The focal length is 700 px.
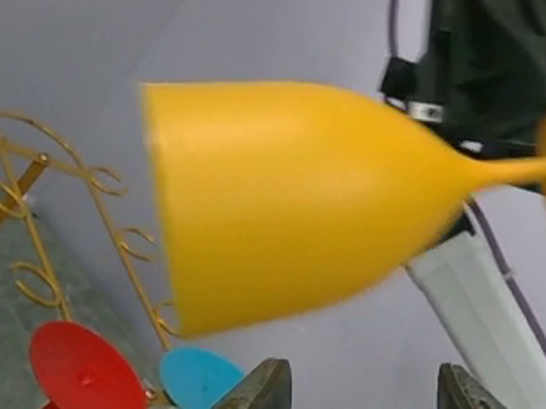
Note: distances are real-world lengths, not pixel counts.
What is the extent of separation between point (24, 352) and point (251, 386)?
0.826 meters

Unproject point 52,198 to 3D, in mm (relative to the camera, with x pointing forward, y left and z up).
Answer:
(1184, 350, 7)

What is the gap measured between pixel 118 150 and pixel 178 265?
0.957 metres

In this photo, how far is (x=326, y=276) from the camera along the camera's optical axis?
0.210 metres

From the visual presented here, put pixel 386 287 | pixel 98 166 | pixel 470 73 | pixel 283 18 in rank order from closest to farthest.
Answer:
pixel 470 73 < pixel 386 287 < pixel 283 18 < pixel 98 166

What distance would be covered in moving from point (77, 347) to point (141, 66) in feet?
2.519

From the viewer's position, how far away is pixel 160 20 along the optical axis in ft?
3.516

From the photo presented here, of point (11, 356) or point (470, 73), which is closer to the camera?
point (470, 73)

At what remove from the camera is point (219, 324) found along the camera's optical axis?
0.212 meters

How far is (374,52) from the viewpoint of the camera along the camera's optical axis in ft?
3.083

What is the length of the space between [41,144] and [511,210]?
706mm

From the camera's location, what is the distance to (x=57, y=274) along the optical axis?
41.59 inches

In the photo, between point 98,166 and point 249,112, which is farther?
point 98,166

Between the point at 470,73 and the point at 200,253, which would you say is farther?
the point at 470,73

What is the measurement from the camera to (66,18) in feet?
3.162

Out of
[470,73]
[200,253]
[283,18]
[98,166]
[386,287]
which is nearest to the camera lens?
[200,253]

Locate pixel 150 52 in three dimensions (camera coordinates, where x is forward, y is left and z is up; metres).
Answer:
(1.101, 0.178, 0.223)

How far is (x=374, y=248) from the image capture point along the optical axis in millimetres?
213

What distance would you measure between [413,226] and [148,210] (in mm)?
908

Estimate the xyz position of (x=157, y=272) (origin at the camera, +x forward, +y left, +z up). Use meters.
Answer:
(1.085, 0.173, -0.106)

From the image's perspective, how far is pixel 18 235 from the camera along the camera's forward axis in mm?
1065

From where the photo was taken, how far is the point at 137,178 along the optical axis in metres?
1.108

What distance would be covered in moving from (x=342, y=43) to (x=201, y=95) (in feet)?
2.556
